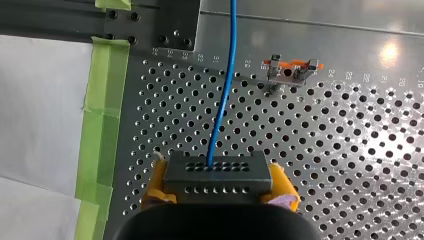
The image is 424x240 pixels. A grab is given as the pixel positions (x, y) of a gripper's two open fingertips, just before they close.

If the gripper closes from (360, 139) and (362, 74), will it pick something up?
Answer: No

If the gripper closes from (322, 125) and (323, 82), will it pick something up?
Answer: No

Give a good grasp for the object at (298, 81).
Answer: [[288, 92], [290, 48]]

